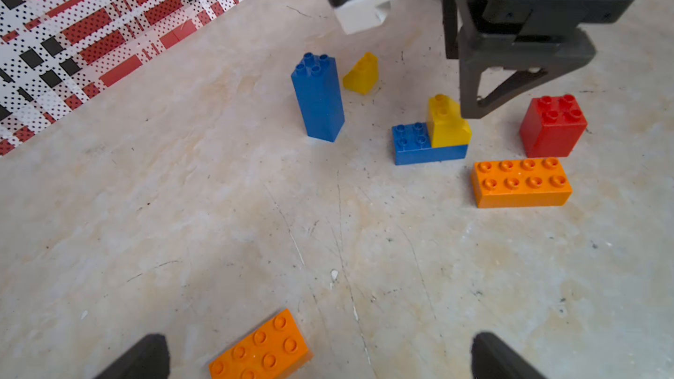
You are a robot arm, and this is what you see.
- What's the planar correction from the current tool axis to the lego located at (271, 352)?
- Left 2.9 centimetres, then down 10.8 centimetres
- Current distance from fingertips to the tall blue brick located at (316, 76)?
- 22.6 centimetres
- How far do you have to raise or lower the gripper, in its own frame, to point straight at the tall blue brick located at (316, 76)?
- Up 3.0 centimetres
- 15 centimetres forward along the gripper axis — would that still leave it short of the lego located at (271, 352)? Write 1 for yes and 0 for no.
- 0
